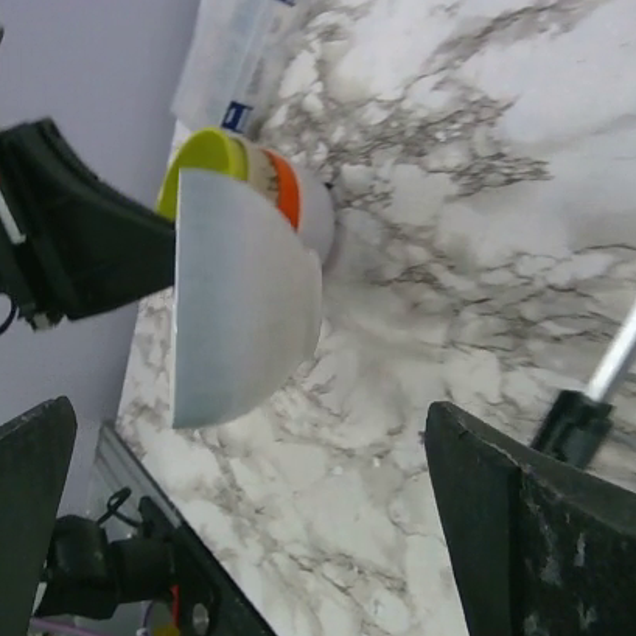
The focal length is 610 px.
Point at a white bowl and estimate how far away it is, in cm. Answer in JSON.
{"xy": [246, 302], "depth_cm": 23.9}
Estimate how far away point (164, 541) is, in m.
0.647
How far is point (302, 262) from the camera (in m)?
0.273
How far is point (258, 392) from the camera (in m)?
0.254
